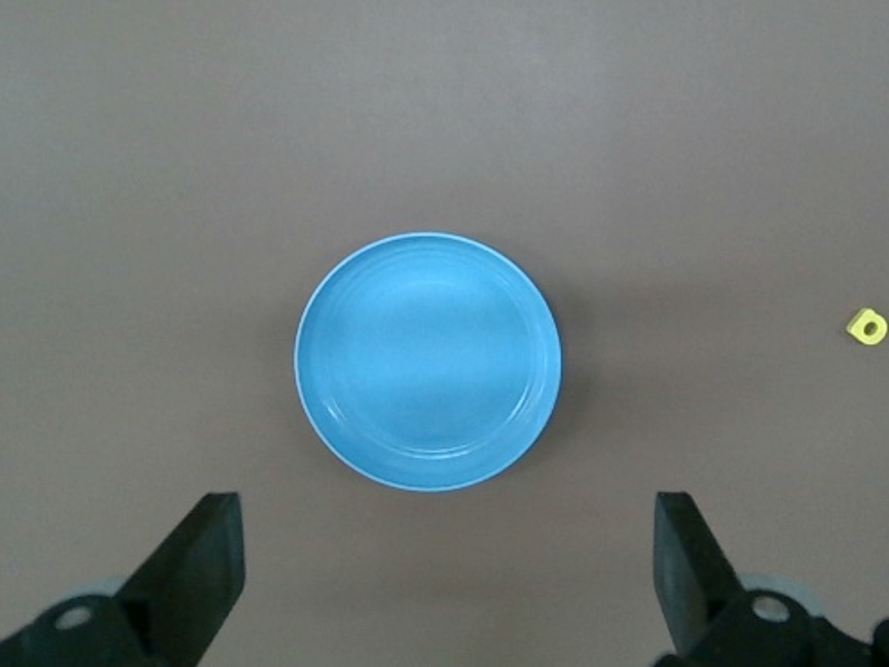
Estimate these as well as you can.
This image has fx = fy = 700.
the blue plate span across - 197 mm
